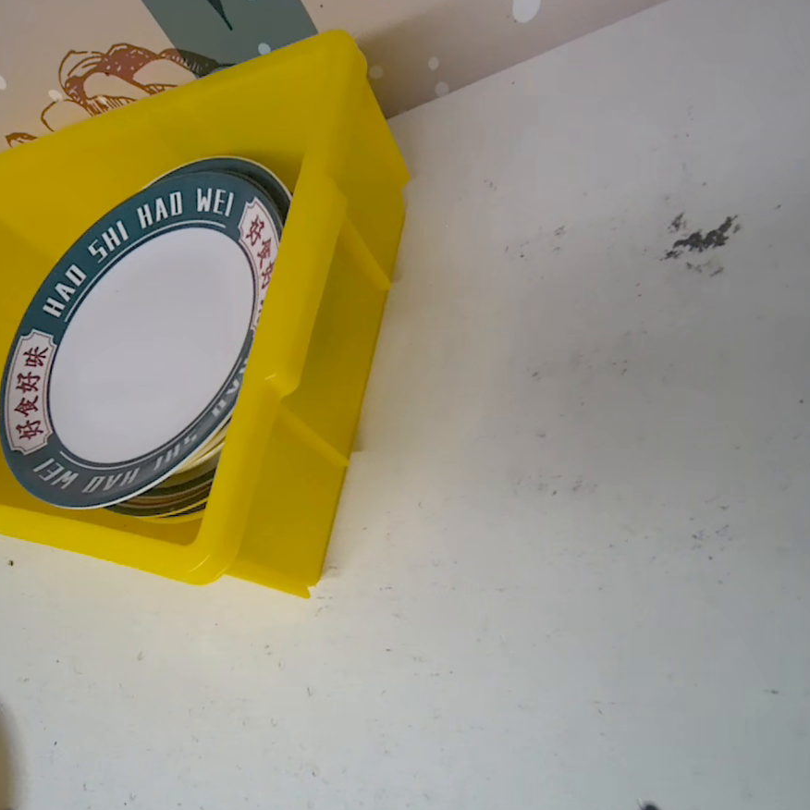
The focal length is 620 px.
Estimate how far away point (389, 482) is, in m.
0.317
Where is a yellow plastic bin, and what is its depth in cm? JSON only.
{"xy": [285, 111], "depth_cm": 32.3}
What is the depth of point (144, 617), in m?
0.371
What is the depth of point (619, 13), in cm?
34.0
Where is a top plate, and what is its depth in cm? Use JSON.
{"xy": [124, 369], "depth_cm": 32.7}
